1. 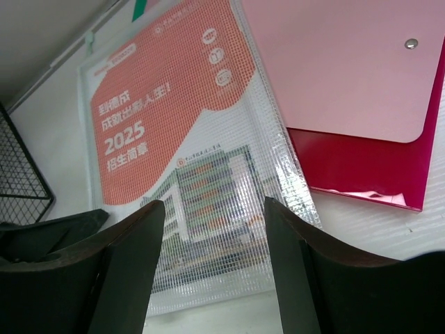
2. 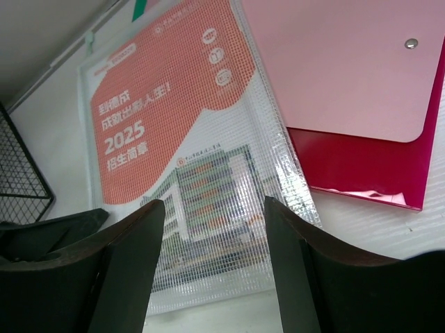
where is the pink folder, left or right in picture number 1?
right
